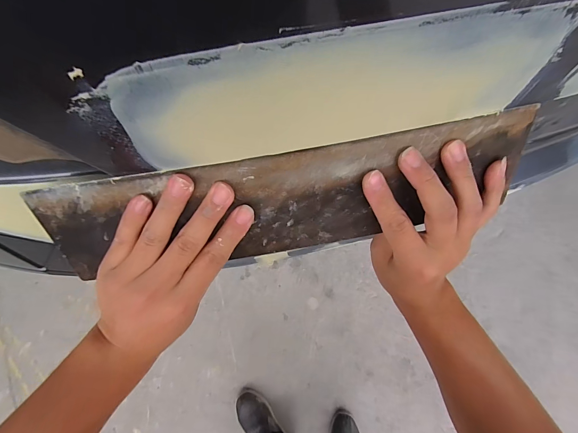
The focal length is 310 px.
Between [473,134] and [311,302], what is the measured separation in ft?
3.084

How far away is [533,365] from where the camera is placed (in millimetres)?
1038

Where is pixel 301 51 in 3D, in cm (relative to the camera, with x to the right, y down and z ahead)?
(0.6, -7.3, 13.5)

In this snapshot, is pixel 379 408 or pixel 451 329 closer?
pixel 451 329

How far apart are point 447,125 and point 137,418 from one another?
1.219m

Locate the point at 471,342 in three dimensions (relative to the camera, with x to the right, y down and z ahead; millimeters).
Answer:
(176, 122, 294)

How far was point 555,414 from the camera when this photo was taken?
104.6cm

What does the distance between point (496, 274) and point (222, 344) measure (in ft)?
3.265

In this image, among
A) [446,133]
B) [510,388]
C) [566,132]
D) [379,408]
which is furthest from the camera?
[379,408]

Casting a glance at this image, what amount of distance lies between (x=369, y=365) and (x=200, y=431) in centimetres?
59.8

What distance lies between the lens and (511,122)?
222 mm

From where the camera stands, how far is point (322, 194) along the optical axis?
231 mm

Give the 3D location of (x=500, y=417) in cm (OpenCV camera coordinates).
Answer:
(19.5, 18.6, 28.2)

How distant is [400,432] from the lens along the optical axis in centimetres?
98.9

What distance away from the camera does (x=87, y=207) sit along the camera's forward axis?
218 millimetres

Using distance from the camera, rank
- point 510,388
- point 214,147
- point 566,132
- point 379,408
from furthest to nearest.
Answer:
point 379,408 → point 566,132 → point 510,388 → point 214,147

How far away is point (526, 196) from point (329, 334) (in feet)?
2.814

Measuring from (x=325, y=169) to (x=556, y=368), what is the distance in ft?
4.336

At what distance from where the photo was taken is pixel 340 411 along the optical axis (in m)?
0.976

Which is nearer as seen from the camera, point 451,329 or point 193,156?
point 193,156

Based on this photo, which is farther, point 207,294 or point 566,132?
point 207,294

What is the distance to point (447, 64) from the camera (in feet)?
0.532

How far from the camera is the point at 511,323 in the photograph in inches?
42.20
